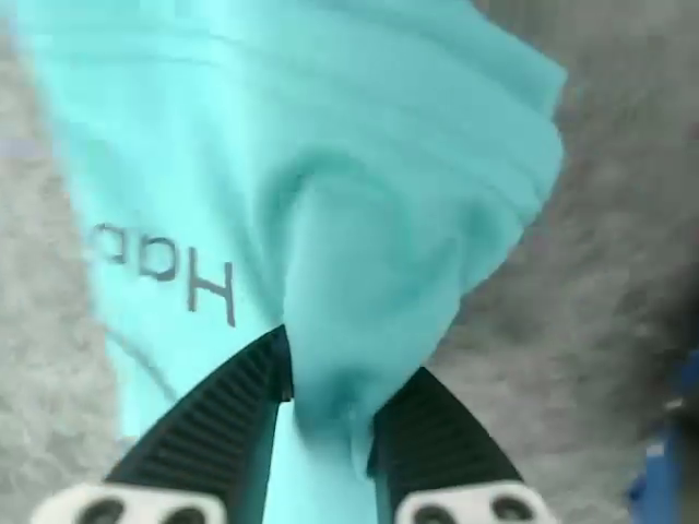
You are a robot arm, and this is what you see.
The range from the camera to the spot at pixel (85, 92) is 15.1 centimetres.
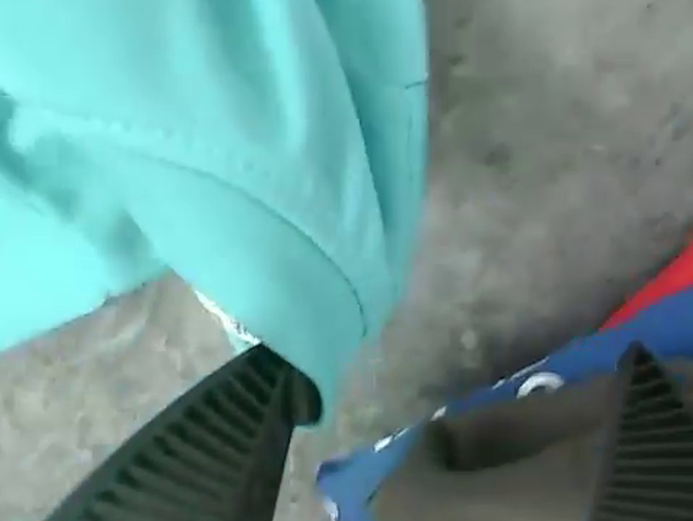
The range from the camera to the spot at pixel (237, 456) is 9.6 centimetres.
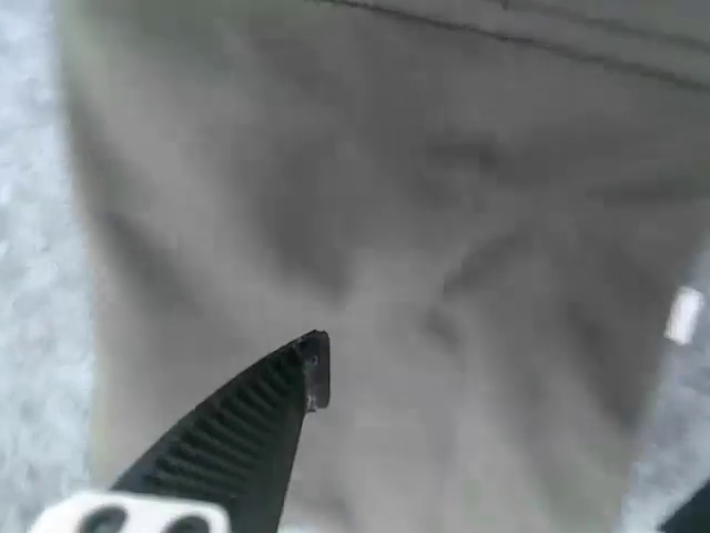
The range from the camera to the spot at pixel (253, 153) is 14.8 centimetres.
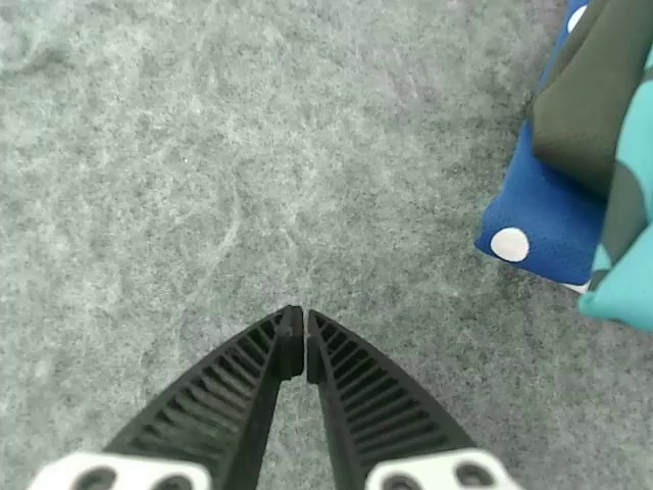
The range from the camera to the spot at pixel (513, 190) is 12.4 centimetres.
